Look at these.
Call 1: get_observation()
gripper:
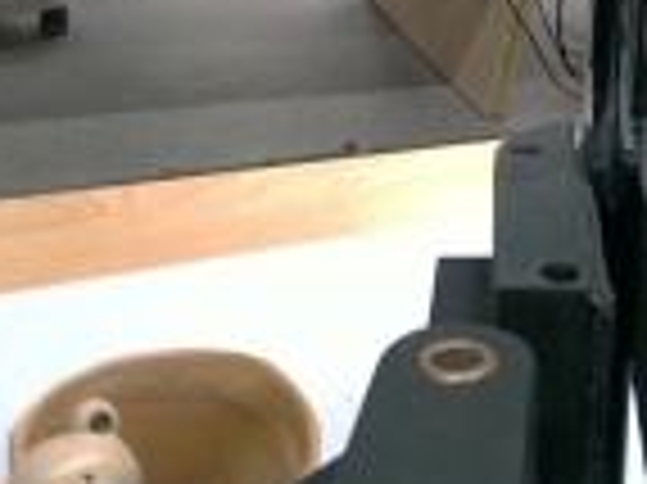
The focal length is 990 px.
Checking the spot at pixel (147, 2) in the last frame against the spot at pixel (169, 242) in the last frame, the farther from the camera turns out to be the spot at pixel (147, 2) in the last frame.
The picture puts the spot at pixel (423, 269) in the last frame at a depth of 18 inches.
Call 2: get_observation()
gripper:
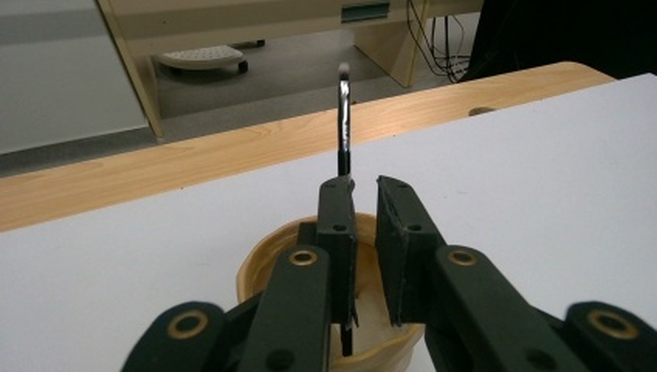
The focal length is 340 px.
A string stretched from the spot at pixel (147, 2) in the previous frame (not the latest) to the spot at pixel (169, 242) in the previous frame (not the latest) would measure 67 inches.
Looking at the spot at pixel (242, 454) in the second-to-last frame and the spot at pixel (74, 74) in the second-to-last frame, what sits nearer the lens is the spot at pixel (242, 454) in the second-to-last frame.
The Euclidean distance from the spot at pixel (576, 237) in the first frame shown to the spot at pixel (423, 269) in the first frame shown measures 15 inches.
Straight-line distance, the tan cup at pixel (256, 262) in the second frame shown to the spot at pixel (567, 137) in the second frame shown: 14 inches.
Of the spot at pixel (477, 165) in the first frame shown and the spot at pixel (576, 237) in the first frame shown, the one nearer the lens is the spot at pixel (576, 237) in the first frame shown.
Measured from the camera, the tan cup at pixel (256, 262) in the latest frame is 5 inches away.
